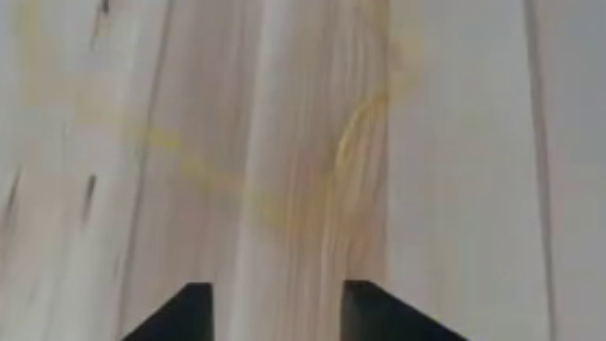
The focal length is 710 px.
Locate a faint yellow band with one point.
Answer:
[216,64]

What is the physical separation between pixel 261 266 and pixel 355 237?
2.9 cm

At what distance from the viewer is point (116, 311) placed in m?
0.205

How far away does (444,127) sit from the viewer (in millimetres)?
227

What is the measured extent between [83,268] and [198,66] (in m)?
0.080

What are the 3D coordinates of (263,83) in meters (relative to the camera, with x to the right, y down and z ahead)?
(-0.014, -0.029, 0.238)

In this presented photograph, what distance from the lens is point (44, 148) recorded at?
0.757ft

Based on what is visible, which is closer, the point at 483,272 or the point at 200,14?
the point at 483,272

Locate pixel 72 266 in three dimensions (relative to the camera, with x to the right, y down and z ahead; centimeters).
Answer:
(-7.2, 3.0, 21.2)

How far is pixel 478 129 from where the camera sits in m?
0.226

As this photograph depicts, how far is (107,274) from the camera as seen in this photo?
0.691 ft

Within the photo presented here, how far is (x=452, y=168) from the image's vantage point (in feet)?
0.725

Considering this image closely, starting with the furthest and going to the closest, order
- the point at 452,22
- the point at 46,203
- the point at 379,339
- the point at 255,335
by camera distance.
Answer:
the point at 452,22
the point at 46,203
the point at 255,335
the point at 379,339

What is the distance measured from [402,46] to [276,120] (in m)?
0.049

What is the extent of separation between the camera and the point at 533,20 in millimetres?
243

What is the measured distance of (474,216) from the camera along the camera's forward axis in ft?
0.702

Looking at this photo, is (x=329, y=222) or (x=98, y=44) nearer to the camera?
(x=329, y=222)

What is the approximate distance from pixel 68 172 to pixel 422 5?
0.435 ft
